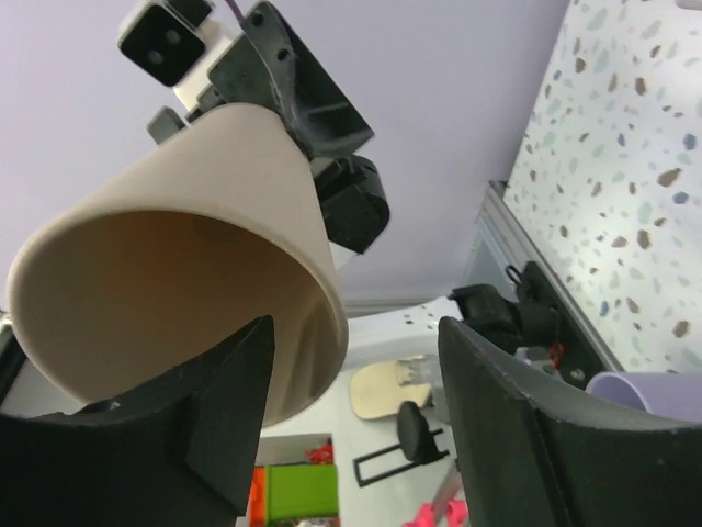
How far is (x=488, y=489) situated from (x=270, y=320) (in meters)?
0.079

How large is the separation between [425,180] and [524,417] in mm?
724

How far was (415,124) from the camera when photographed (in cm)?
69.0

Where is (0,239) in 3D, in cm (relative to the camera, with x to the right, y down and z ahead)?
(-60.9, -5.1, 72.2)

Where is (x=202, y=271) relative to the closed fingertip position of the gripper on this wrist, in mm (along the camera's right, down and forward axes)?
(-63, -17, 28)

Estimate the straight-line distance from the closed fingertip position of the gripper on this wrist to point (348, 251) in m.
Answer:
0.278

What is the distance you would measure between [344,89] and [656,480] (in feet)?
2.173

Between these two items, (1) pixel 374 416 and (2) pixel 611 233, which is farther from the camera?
(1) pixel 374 416

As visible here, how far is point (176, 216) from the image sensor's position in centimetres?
17.5

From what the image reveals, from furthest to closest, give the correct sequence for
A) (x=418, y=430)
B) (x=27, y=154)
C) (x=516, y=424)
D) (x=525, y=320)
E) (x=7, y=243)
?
(x=418, y=430), (x=7, y=243), (x=27, y=154), (x=525, y=320), (x=516, y=424)

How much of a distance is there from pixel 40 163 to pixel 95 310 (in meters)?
0.678

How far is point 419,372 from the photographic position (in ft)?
3.499

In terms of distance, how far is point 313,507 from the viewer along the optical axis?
201.2cm

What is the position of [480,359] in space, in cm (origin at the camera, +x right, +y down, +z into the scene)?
(2.8, 2.1, 9.9)

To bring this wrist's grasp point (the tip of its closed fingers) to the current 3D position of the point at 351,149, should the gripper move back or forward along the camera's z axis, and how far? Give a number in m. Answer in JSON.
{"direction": "forward", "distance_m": 0.085}

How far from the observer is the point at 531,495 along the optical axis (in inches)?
2.68

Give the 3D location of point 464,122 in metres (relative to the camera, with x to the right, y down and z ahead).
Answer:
(0.170, -0.240, 0.699)

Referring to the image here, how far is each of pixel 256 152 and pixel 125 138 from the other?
608mm

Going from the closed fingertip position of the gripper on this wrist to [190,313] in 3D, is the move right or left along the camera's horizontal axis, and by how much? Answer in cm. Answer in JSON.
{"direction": "left", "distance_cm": 6.2}

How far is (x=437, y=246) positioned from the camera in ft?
2.855

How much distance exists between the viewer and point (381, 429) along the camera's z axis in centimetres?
243.7

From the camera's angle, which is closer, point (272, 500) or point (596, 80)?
point (596, 80)

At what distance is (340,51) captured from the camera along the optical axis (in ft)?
1.973

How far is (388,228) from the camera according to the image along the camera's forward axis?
2.702 ft

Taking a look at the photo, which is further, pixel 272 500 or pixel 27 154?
pixel 272 500

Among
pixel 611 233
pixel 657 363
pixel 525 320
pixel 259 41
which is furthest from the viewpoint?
pixel 525 320

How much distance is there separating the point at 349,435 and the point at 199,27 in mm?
2399
